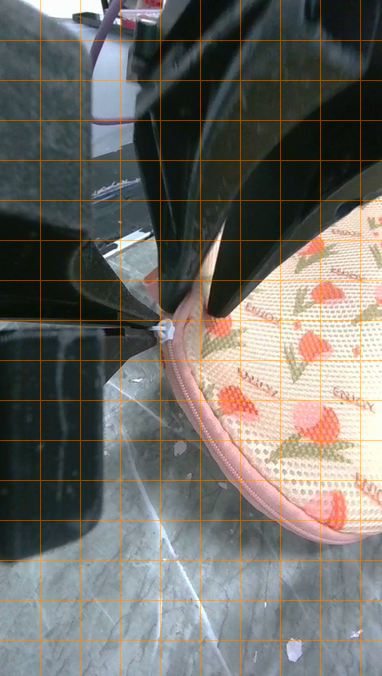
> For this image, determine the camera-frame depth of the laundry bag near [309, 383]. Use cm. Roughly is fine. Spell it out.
seventeen centimetres
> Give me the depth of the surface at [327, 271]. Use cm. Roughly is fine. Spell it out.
twenty-two centimetres
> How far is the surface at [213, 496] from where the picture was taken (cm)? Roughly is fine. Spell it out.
seventeen centimetres
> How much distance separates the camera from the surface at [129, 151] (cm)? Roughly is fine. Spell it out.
thirty-six centimetres
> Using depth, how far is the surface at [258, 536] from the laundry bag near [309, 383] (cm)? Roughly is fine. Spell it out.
eight centimetres
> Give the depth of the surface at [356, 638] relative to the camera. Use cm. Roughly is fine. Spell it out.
fifteen centimetres
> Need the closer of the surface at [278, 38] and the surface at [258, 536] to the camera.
the surface at [278, 38]
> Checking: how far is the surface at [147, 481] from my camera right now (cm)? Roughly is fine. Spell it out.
seventeen centimetres
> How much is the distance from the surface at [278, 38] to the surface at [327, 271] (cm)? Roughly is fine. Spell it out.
eighteen centimetres
